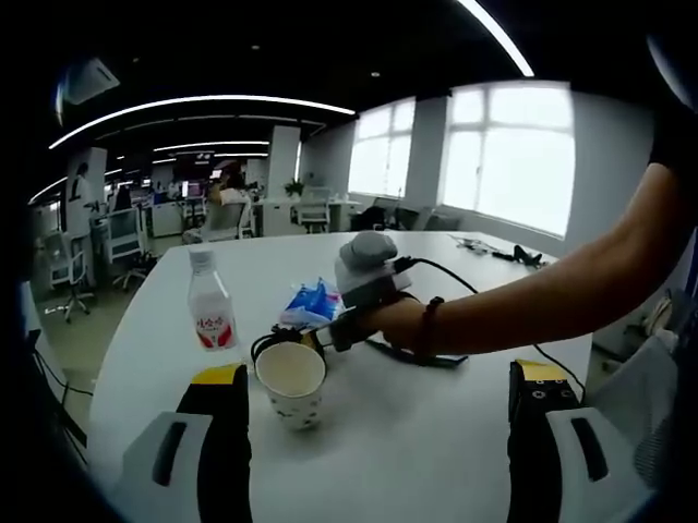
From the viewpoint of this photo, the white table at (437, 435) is 20.7 cm away.
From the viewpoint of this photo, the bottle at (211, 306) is 20.1 cm away.
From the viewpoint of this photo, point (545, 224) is 184.9 cm away.
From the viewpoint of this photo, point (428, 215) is 210.0 cm away.
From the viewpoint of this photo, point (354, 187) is 448.8 cm away.
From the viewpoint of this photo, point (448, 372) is 31.4 cm away.
